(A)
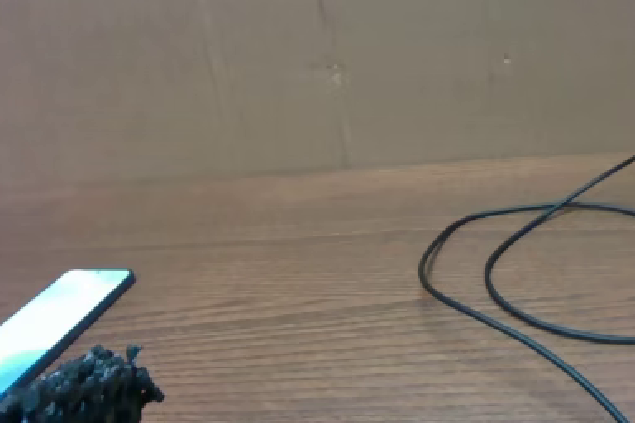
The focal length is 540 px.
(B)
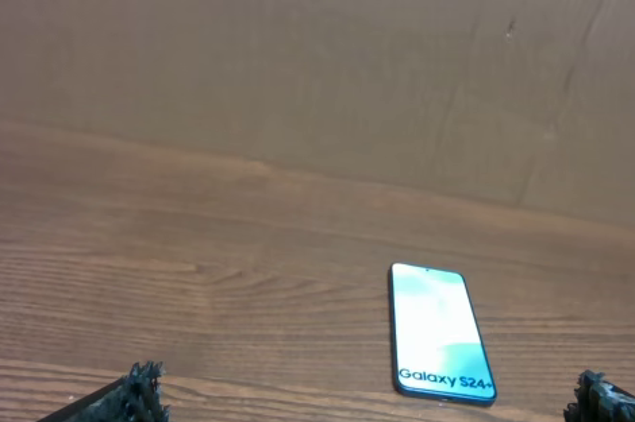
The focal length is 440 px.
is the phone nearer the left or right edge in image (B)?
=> right
